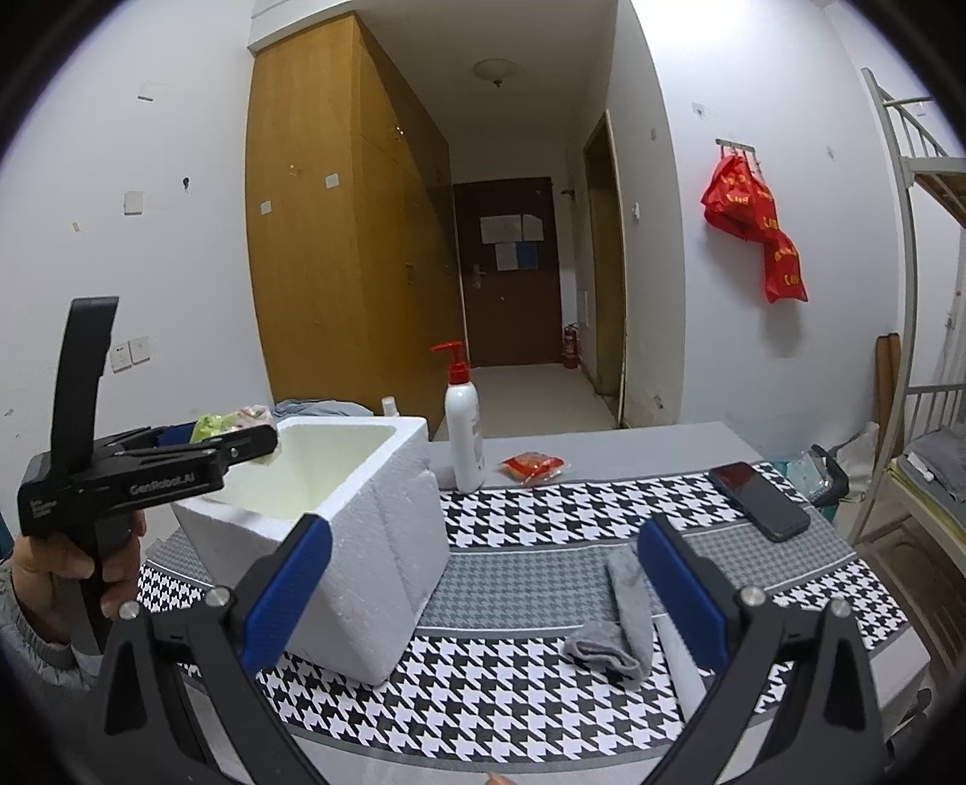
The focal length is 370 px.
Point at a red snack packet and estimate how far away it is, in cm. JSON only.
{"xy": [532, 467], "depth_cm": 50.4}
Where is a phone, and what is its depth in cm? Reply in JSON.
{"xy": [756, 500], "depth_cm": 36.4}
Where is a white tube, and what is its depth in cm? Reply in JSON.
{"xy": [680, 660], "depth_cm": 21.0}
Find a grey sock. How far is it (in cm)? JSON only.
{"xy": [622, 616], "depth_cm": 25.5}
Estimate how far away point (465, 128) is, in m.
2.92
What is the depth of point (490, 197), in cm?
343.7
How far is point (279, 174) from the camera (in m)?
1.23
